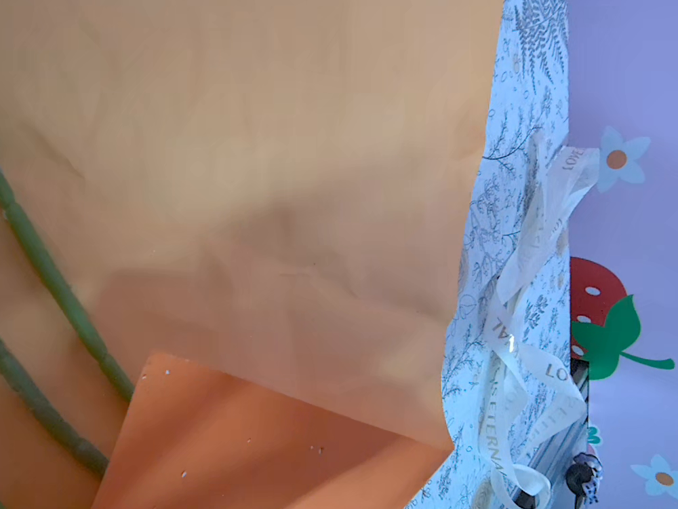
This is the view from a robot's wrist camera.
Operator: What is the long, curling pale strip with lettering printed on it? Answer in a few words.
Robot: A printed ribbon
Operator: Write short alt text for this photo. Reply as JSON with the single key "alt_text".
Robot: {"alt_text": "Large orange sheet beside a botanical-patterned surface with a curling printed ribbon, against a purple background decorated with flowers and a red strawberry-like shape"}
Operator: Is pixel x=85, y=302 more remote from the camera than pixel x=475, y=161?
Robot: nope
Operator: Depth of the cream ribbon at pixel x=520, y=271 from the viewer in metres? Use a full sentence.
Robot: By my estimate, the cream ribbon at pixel x=520, y=271 is 0.399 metres from the camera.
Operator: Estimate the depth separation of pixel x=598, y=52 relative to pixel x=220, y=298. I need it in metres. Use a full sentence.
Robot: Along the optical axis, pixel x=598, y=52 is offset behind pixel x=220, y=298 by 0.329 metres.
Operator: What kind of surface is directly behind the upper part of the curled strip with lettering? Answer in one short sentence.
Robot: The curled strip lies on a white surface patterned with dark plant sprigs.
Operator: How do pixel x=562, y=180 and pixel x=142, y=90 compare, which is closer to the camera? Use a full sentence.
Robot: Looking at pixel x=562, y=180 and pixel x=142, y=90, the camera sits closer to pixel x=142, y=90.
